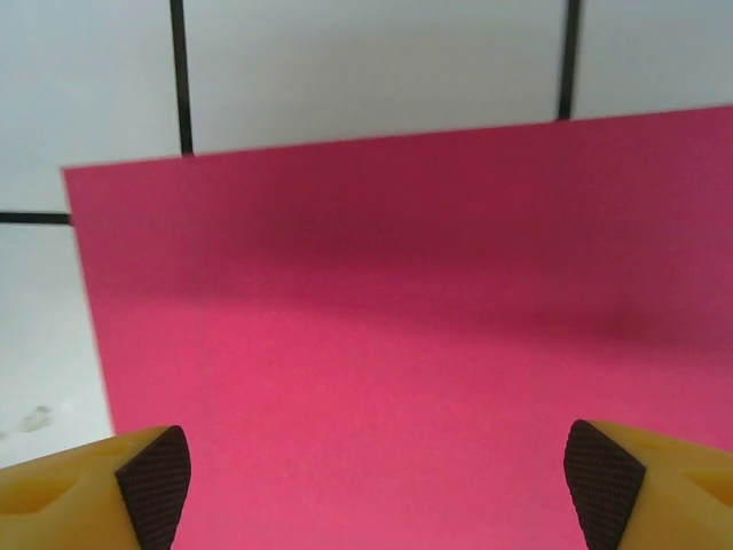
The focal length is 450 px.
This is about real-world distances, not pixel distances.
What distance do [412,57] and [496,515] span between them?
0.131 m

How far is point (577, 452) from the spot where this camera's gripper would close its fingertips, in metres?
0.040

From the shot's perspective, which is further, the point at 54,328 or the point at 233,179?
the point at 54,328

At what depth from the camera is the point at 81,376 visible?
0.489ft

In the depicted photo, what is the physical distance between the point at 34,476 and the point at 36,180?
102 millimetres

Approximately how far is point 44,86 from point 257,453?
0.415 feet

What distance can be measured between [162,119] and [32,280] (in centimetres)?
7.0

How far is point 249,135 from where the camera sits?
123 millimetres

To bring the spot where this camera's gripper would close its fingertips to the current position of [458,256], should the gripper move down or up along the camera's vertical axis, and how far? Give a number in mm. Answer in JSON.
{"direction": "up", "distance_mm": 41}

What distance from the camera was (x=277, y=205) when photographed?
0.126 m

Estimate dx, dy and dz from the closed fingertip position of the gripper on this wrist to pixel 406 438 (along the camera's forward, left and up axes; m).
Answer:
(0.041, -0.010, -0.013)

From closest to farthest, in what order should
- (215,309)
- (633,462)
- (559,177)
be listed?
(633,462) < (559,177) < (215,309)

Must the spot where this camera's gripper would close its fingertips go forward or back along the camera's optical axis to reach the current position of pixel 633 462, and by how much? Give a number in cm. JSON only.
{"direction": "back", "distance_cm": 2.3}

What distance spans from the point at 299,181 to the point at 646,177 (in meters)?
0.087

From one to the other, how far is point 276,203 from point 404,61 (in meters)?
0.050

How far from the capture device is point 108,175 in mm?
132

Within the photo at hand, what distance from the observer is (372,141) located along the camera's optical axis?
11.8cm

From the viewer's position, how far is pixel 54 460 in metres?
0.074

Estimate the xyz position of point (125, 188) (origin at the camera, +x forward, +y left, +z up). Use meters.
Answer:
(0.132, 0.071, 0.027)

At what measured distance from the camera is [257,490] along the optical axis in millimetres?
147

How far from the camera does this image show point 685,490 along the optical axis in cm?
6.3

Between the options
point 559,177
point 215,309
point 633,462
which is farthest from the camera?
point 215,309

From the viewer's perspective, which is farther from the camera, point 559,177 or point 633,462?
point 559,177

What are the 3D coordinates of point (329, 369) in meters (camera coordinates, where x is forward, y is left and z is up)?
(0.134, 0.011, -0.026)

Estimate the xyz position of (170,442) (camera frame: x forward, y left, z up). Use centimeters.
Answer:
(8.6, 3.8, -3.1)

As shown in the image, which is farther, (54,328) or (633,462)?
(54,328)

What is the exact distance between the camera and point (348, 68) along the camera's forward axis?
115 mm
